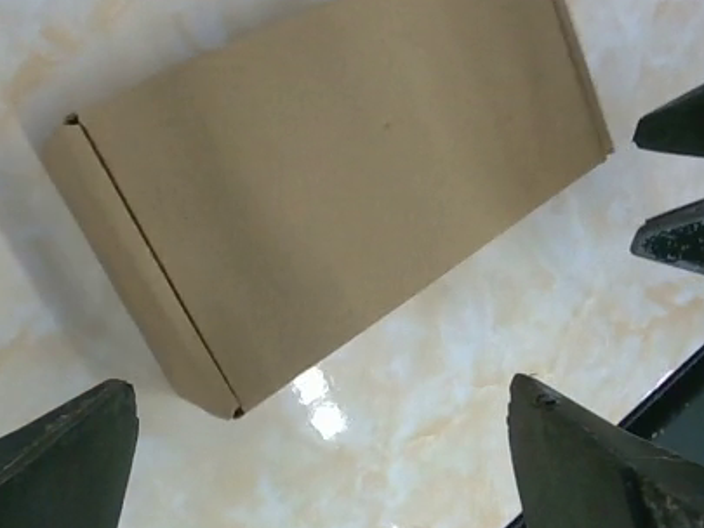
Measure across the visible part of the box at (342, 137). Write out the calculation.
True span ≈ 9.1 cm
Opposite edges: (277, 23), (426, 283)
Span in the image = √((426 − 277)² + (283 − 23)²) = 300 px
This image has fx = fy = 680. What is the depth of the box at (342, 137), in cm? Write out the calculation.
Depth = focal length × true span / span in the image = 680 × 9.1 / 300 = 20.6 cm
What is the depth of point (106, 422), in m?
0.129
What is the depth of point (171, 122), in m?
0.179
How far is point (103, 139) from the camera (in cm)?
17.2
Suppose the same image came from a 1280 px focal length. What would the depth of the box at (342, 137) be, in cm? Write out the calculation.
Depth = focal length × true span / span in the image = 1280 × 9.1 / 300 = 38.8 cm
